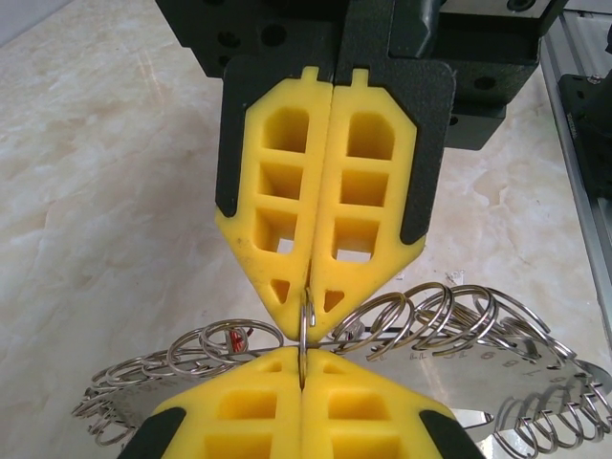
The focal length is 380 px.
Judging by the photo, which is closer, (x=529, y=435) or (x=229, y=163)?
(x=229, y=163)

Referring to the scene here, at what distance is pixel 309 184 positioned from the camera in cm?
8.9

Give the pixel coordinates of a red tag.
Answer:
[234, 337]

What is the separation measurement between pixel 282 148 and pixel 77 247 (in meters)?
0.270

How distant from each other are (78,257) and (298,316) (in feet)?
0.883

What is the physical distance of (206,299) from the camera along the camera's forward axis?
275mm

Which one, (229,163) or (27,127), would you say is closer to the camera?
(229,163)

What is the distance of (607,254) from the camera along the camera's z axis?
0.981 ft

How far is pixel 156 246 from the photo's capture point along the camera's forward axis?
0.995 ft

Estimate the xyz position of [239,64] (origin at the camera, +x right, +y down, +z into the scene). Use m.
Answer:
(-0.014, -0.041, 0.090)

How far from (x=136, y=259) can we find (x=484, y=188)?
30.8 cm

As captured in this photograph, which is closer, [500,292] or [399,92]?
[399,92]

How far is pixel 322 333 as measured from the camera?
0.092 m

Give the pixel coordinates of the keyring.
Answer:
(449,316)

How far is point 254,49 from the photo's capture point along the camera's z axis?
0.109 m

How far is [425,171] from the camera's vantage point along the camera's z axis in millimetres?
84

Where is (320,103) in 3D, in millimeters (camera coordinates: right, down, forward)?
(5, -30, 87)

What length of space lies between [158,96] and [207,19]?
37.4cm

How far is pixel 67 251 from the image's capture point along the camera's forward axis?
300 millimetres
